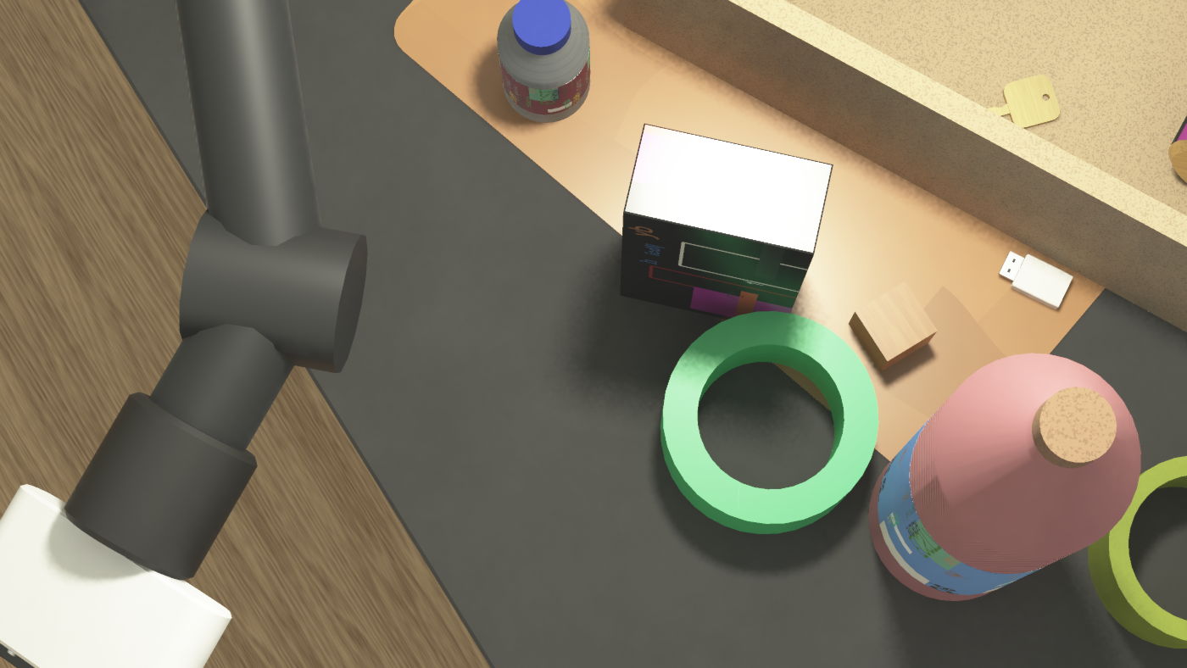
The plug at (1036, 279) appears at a camera distance of 1.16 m.
The key at (1029, 102) has a depth from the camera of 1.18 m.
In this image, the depth of the bottle at (544, 58) is roughly 1.10 m.
From where the picture was taken, pixel (437, 560) is about 1.14 m away.
The camera is separated from pixel (581, 286) by 1.17 m.
Seen from the camera, pixel (655, 40) lies at a depth of 1.19 m.
In camera coordinates, pixel (1122, 452) has a depth of 0.88 m.
From the look of it, pixel (991, 167) is 1.09 m from the camera.
